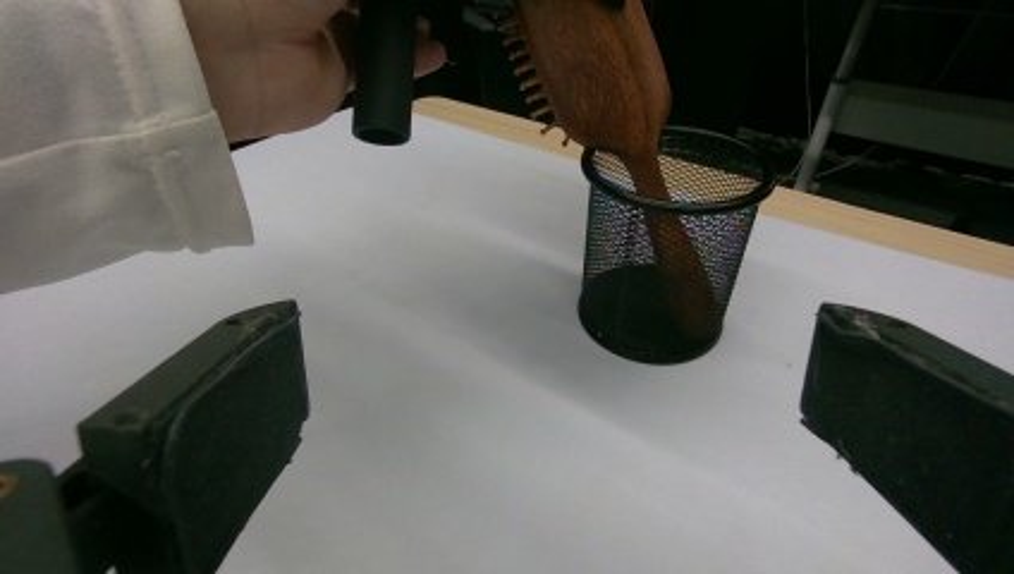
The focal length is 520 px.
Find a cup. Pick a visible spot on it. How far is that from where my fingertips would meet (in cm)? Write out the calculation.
Where the fingertips would meet: at (547, 316), depth ≈ 11.2 cm
Cup: at (663, 245), depth ≈ 23.2 cm
Forward = object depth - fingertip depth = 23.2 - 11.2 = 12.0 cm
Right of the fingertips ≈ 6.2 cm
Down from the fingertips ≈ -2.5 cm
Distance = sqrt(forward^2 + right^2 + down^2) = sqrt(12.0^2 + 6.2^2 + (-2.5)^2) = 13.7 cm
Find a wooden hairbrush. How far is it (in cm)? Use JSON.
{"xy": [587, 53], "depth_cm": 23.8}
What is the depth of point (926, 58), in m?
1.452
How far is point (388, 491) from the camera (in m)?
0.225
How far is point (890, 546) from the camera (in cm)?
20.0
